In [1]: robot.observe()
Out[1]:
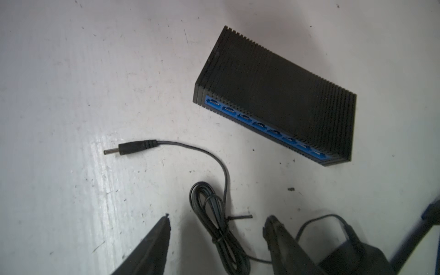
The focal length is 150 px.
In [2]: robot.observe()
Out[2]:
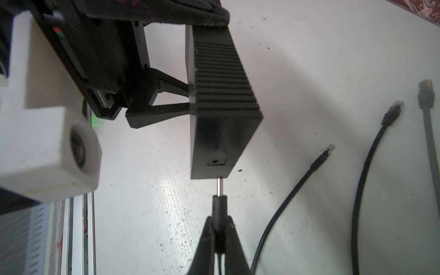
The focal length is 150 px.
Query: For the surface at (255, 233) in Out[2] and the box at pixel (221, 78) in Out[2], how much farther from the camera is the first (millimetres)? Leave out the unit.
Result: 146
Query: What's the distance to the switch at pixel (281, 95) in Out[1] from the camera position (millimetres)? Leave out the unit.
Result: 132
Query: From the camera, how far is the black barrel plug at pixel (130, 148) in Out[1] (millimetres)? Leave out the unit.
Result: 121
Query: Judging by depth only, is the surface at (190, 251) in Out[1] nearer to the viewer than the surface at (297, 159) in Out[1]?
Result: Yes
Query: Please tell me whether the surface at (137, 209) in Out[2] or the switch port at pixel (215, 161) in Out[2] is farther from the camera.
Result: surface at (137, 209) in Out[2]
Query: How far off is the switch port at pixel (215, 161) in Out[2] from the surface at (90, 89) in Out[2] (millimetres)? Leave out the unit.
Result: 110
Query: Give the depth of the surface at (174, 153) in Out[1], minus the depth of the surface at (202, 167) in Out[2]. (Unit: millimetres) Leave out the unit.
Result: 34
